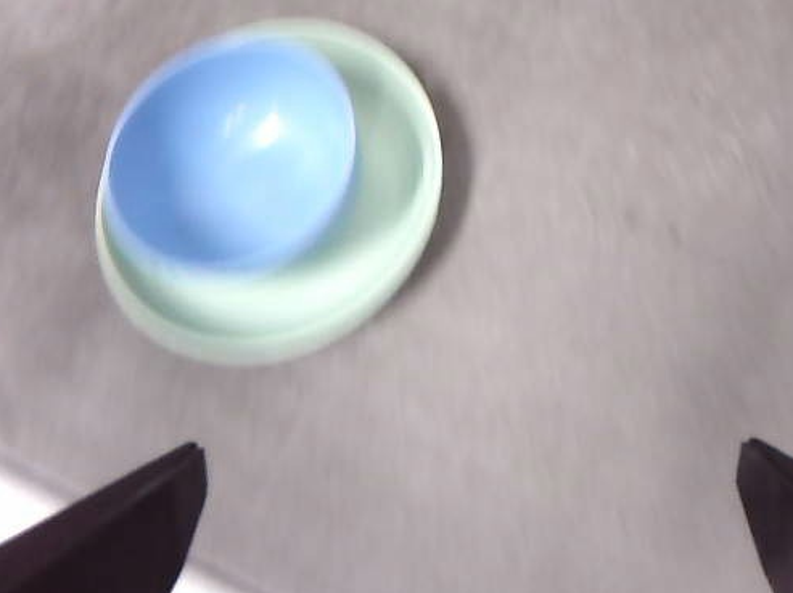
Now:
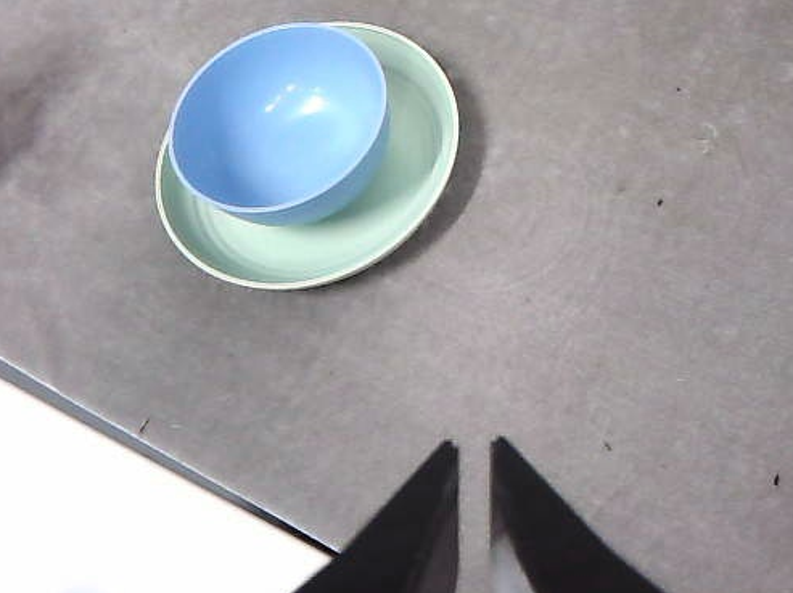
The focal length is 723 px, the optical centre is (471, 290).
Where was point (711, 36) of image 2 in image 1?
[729, 28]
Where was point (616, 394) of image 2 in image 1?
[635, 466]
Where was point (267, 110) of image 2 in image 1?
[218, 138]
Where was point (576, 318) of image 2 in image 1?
[586, 377]
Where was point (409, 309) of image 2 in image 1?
[396, 367]
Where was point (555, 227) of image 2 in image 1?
[558, 267]
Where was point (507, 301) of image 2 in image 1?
[506, 357]
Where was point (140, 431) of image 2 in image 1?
hidden
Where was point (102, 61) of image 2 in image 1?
[27, 69]
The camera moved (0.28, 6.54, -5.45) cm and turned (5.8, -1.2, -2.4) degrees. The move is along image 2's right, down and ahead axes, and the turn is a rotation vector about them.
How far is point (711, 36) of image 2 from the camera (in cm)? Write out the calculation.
Match in image 1: (729, 28)
Lens distortion: small
Without the rotation = (729, 28) rotated by (-5.8, 1.2, 2.4) degrees = (747, 117)
Parallax in y = 117 - 36 = 81 px
Pixels from centre = 117 - 290 = -173 px
Depth = (focal length * move down - pixels from centre * move ahead) / parallax = (723 * 6.54 - (-173) * (-5.45)) / 81 = (4728.42 - 942.85) / 81 = 3785.57 / 81 = 46.7 cm
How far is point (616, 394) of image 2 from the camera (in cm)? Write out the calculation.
Match in image 1: (635, 466)
Lens distortion: small
Without the rotation = (635, 466) rotated by (-5.8, 1.2, 2.4) degrees = (647, 554)
Parallax in y = 554 - 394 = 160 px
Pixels from centre = 554 - 290 = 264 px
Depth = (focal length * move down - pixels from centre * move ahead) / parallax = (723 * 6.54 - 264 * (-5.45)) / 160 = (4728.42 - (-1438.8)) / 160 = 6167.22 / 160 = 38.5 cm
